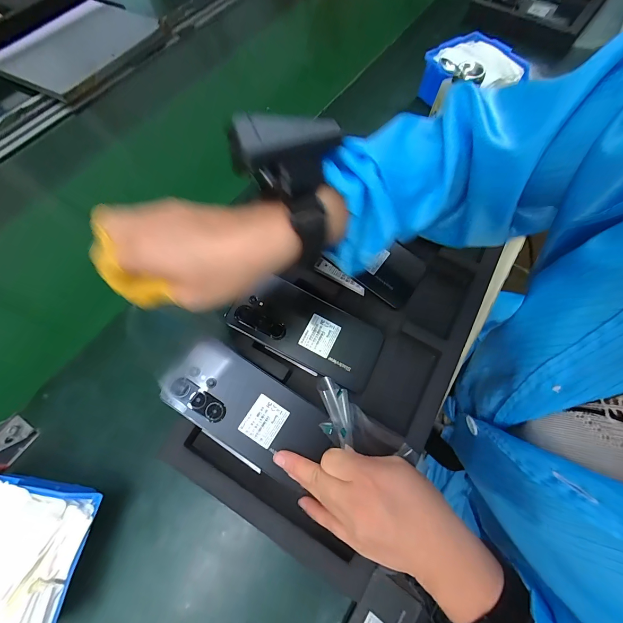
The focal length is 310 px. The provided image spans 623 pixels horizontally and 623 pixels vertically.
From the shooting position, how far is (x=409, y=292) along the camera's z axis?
0.39 m

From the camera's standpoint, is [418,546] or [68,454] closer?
[418,546]

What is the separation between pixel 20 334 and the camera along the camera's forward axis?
117.1 centimetres

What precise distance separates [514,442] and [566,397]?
5.1 cm

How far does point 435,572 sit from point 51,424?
0.40 metres

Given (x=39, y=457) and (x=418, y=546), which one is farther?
(x=39, y=457)

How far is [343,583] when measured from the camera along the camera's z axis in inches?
10.00

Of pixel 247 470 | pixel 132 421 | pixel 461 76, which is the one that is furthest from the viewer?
pixel 461 76

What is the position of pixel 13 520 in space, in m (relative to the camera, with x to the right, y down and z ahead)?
(-0.239, 0.167, 0.246)

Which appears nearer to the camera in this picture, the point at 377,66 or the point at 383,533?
the point at 383,533

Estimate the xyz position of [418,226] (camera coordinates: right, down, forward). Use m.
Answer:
(0.085, -0.067, 0.243)

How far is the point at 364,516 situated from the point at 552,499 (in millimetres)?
125

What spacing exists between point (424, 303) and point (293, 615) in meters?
0.34

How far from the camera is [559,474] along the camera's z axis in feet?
0.57

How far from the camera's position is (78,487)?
30.2 centimetres

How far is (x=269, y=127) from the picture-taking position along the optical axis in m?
0.18

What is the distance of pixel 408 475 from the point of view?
0.25 m

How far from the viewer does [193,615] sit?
10.64 inches

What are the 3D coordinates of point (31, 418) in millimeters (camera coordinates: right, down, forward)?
(-308, 118, 338)

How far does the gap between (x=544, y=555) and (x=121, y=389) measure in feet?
1.37

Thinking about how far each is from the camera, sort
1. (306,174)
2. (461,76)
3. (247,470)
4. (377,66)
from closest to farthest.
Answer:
(306,174)
(247,470)
(461,76)
(377,66)

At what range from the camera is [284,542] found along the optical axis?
0.867 ft

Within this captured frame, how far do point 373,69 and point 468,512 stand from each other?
2.484 ft
